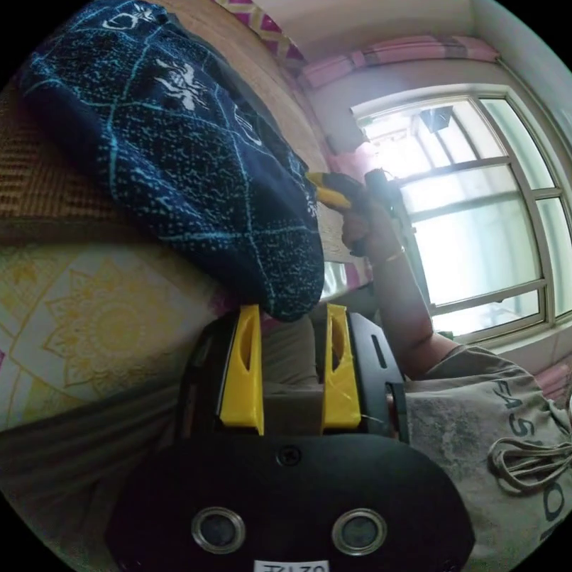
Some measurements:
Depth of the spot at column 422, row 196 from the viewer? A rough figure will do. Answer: 1.5 m
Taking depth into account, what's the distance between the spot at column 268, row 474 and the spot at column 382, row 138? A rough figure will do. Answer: 2.4 m
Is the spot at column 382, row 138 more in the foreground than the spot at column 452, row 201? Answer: No
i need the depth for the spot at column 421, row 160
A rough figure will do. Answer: 1.5 m
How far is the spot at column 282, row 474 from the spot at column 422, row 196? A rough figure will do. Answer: 2.1 m
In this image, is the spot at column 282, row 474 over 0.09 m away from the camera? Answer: No
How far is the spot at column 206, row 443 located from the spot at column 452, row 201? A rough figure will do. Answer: 2.2 m
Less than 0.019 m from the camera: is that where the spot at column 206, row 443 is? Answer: No
